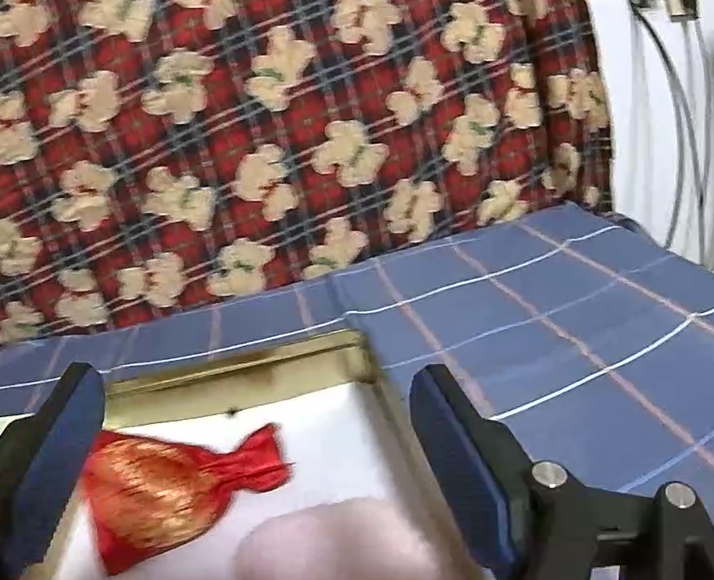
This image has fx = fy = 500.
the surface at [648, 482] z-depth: 21.8 cm.
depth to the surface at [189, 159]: 47.3 cm.
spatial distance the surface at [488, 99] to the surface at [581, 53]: 13.5 cm.
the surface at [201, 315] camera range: 50.9 cm.
